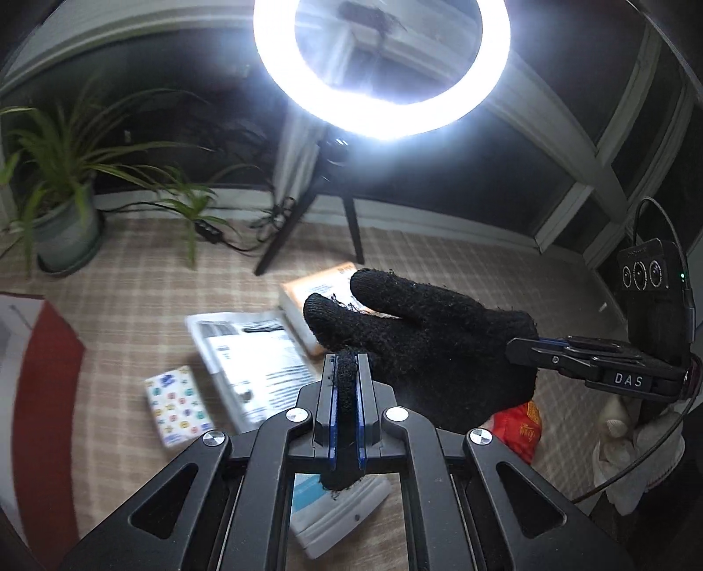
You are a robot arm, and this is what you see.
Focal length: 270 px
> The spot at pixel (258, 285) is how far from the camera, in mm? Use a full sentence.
The depth of the spot at pixel (258, 285) is 350 millimeters.
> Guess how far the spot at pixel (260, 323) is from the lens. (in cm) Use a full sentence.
Measured from the camera, the spot at pixel (260, 323) is 30.2 centimeters away.
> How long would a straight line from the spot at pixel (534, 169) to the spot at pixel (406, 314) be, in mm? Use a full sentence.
Between the spot at pixel (534, 169) and the spot at pixel (406, 314), the distance is 643 millimeters.
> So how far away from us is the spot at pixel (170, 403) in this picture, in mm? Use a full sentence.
From the viewpoint of this photo, the spot at pixel (170, 403) is 196 millimeters away.
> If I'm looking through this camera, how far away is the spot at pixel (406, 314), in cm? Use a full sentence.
In camera coordinates, the spot at pixel (406, 314) has a depth of 16.1 centimeters.
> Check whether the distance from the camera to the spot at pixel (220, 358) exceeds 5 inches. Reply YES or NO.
YES
